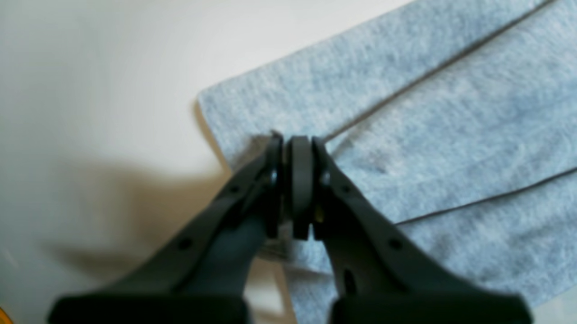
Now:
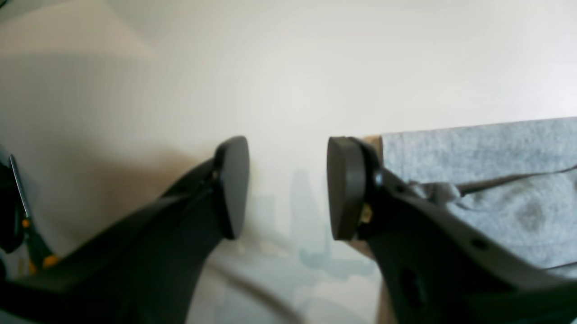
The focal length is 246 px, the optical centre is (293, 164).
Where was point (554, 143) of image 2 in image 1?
[410, 39]
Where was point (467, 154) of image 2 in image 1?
[305, 87]
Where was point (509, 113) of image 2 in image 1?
[346, 15]
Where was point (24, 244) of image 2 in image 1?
out of view
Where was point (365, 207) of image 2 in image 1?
on the gripper
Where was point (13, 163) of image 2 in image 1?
out of view
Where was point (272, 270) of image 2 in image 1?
hidden
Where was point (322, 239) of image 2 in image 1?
hidden
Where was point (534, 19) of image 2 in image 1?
out of view
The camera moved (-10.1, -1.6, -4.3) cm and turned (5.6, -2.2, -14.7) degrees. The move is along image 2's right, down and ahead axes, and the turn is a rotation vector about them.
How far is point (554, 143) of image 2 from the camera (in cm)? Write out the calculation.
In image 1: (410, 39)
Lens distortion: small
Without the rotation = (410, 39) rotated by (-5.6, 2.2, 14.7) degrees = (442, 99)
Disparity in x = 442 - 554 = -112 px
Pixels from centre = 442 - 293 = 149 px
Depth = (focal length * move right - pixels from centre * move ahead) / disparity = (246 * (-10.1) - 149 * (-4.3)) / (-112) = (-2484.6 - (-640.7)) / (-112) = -1843.9 / (-112) = 16.5 cm
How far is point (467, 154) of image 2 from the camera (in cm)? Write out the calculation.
In image 1: (305, 87)
Lens distortion: small
Without the rotation = (305, 87) rotated by (-5.6, 2.2, 14.7) degrees = (330, 119)
Disparity in x = 330 - 467 = -137 px
Pixels from centre = 330 - 293 = 37 px
Depth = (focal length * move right - pixels from centre * move ahead) / disparity = (246 * (-10.1) - 37 * (-4.3)) / (-137) = (-2484.6 - (-159.1)) / (-137) = -2325.5 / (-137) = 17.0 cm
